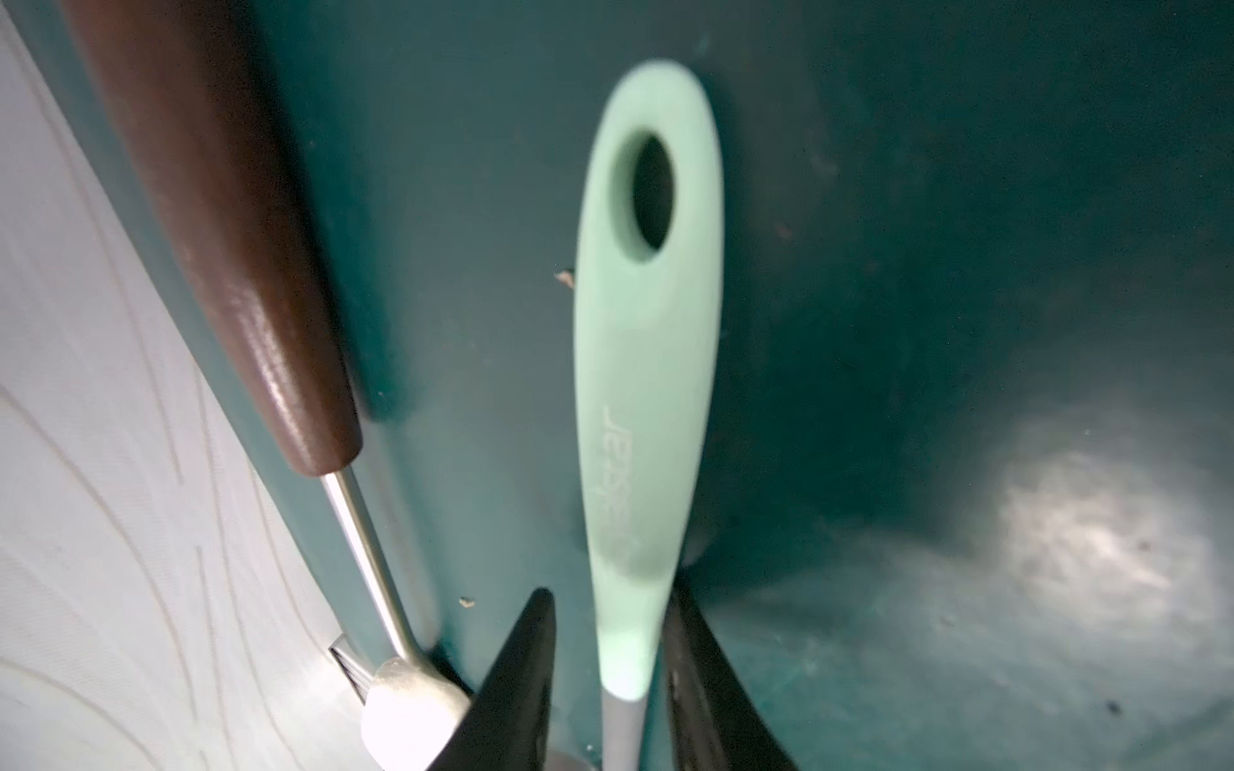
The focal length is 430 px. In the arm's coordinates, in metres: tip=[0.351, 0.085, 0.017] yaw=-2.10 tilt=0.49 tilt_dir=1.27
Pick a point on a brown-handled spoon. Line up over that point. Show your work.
Brown-handled spoon: at (221, 232)
Where the gripper would land: (610, 616)
Gap right in the image ≈ -0.073 m
Gap up in the image ≈ 0.072 m
Image right, in the arm's axes = (cos(yaw), sin(yaw)) = (cos(-2.10), sin(-2.10)) = (-0.505, -0.863)
Image up, in the arm's axes = (-sin(yaw), cos(yaw)) = (0.863, -0.505)
Move = gap right * image right + gap up * image up = -0.073 * (-0.505, -0.863) + 0.072 * (0.863, -0.505) = (0.099, 0.027) m
Goal = tip + move = (0.351, 0.085) + (0.099, 0.027) = (0.450, 0.112) m
Distance to move = sqrt(0.099^2 + 0.027^2) = 0.103 m
Lined up to begin with (within 0.02 m)? 0.103 >= 0.02, so no
